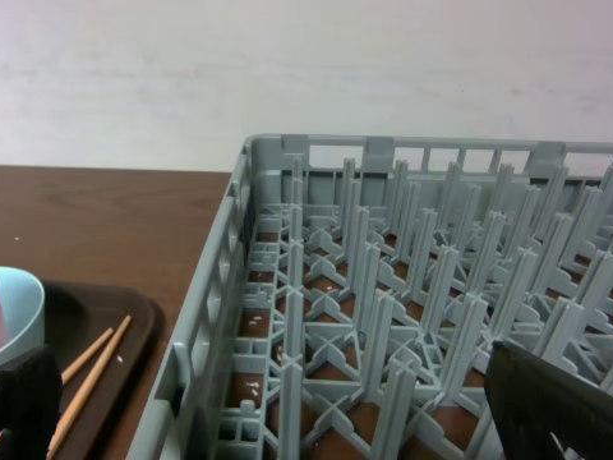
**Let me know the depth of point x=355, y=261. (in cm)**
36.4 cm.

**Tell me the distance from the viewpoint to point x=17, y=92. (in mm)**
That's 544 mm.

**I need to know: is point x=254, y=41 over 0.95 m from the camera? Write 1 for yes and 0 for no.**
0

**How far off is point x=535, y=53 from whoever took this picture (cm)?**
It's about 52.1 cm away.

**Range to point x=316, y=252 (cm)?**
About 43.9 cm from the camera.

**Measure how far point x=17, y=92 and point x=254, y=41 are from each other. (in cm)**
Approximately 34.3 cm.

